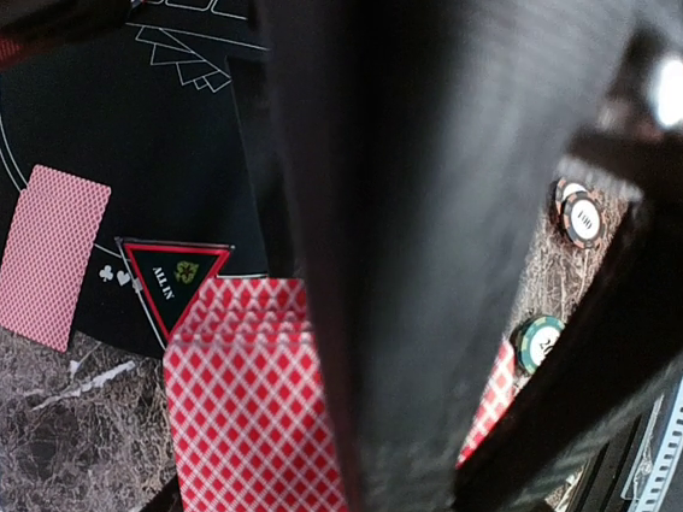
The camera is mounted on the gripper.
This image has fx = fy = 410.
What depth would a depth sensor at the camera report for point (117,447)?
A: 20 centimetres
B: 29 centimetres
A
Check if point (37,453) is closer to camera than point (184,454).
A: No
B: Yes
A
Depth estimate for point (265,266), please.
A: 22 centimetres
B: 67 centimetres
C: 39 centimetres
A
What's the z-distance of point (56,170) from the camera?
A: 36 centimetres
B: 21 centimetres
B
Find the distance between point (192,28) and the camera.
A: 33 centimetres
B: 23 centimetres
B
Work out how far point (170,145) is from the camera's viewpoint.
A: 22 centimetres
B: 7 centimetres
C: 10 centimetres
D: 15 centimetres
A
